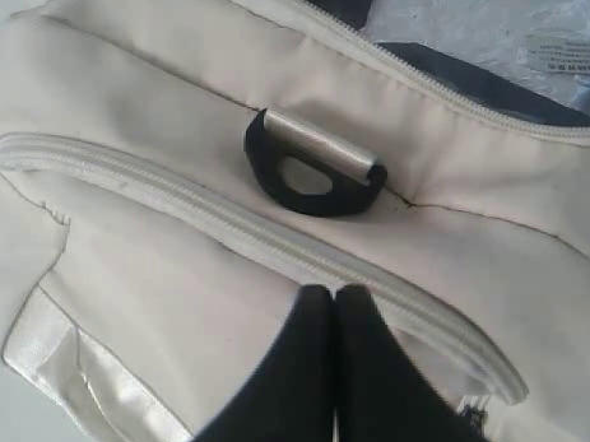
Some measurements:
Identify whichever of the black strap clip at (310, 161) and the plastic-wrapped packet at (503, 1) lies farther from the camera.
the plastic-wrapped packet
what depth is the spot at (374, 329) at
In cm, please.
approx. 9.8 cm
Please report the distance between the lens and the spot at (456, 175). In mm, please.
approx. 205 mm
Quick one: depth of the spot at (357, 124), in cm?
approx. 20.4 cm
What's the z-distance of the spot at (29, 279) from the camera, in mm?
approx. 330 mm
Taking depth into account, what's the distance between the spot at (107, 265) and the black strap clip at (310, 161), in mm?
approx. 141 mm
